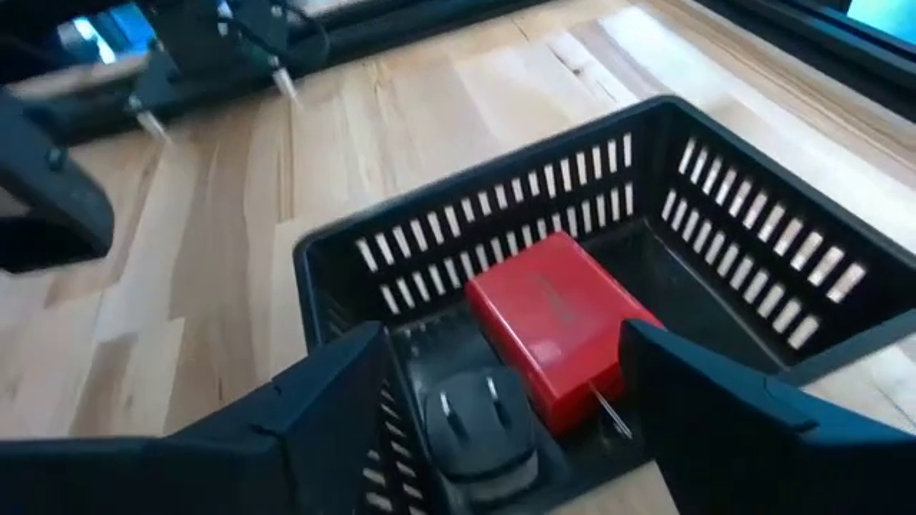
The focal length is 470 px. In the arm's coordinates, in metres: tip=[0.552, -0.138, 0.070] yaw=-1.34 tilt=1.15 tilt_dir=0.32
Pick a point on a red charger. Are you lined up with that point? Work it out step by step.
Red charger: pixel (551, 306)
Going straight down, the gripper lands at: (526, 399)
Error right in the image ≈ 0.011 m
Error up in the image ≈ 0.034 m
Image right, in the arm's axes = (cos(yaw), sin(yaw)) = (cos(-1.34), sin(-1.34)) = (0.229, -0.973)
Image up, in the arm's axes = (-sin(yaw), cos(yaw)) = (0.973, 0.229)
Move = error right × image right + error up × image up = 0.011 × (0.229, -0.973) + 0.034 × (0.973, 0.229) = (0.036, -0.003) m
New position = tip + move = (0.552, -0.138) + (0.036, -0.003) = (0.588, -0.141) m
Length of the move = √(0.036² + (-0.003)²) = 0.036 m
Lined up (within 0.02 m)? 0.036 ≥ 0.02, so no
